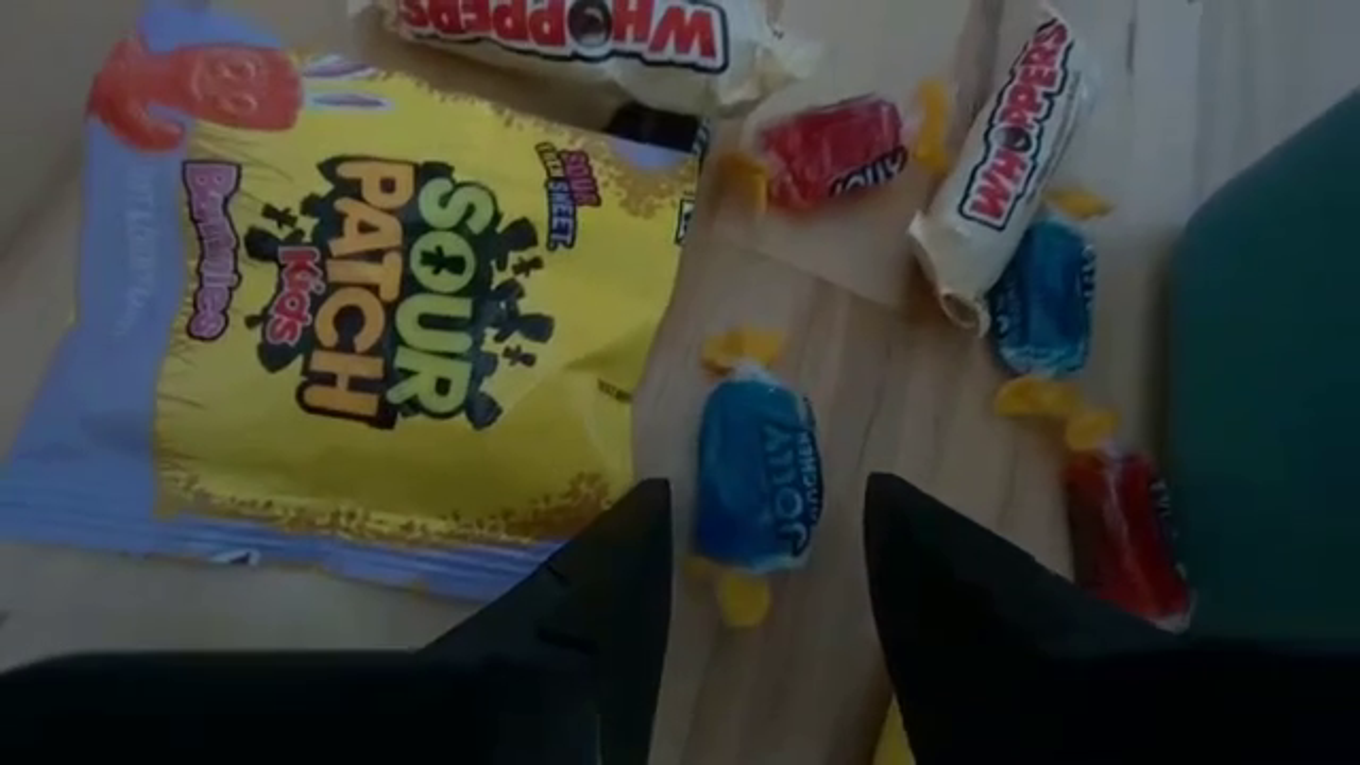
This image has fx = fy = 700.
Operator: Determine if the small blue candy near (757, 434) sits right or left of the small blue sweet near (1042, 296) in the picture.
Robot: left
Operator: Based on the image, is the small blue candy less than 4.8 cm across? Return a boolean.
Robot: true
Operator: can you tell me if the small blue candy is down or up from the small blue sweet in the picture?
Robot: down
